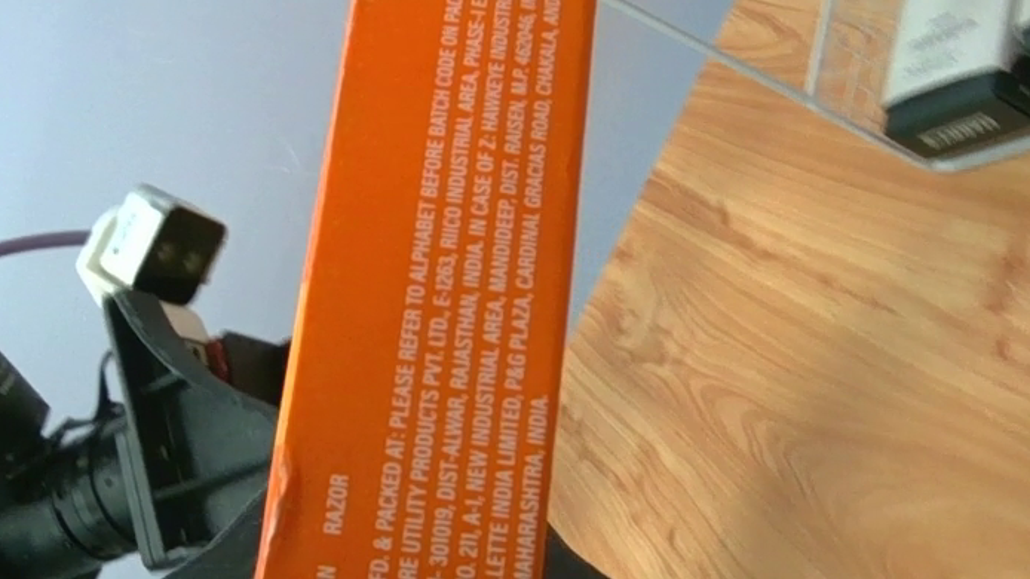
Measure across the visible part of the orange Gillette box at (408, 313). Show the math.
Actual size ≈ 2.4 cm
Endpoints: (300, 303), (565, 329)
Size in the image = √((565 - 300)² + (329 - 303)²) = 266 px
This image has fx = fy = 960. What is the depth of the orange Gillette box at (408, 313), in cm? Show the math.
Depth = focal length × actual size / size in the image = 960 × 2.4 / 266 = 8.7 cm
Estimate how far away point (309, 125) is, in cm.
69.7
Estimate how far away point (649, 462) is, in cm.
58.5
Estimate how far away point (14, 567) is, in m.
0.41
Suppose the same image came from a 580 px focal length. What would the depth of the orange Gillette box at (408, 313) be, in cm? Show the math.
Depth = focal length × actual size / size in the image = 580 × 2.4 / 266 = 5.2 cm
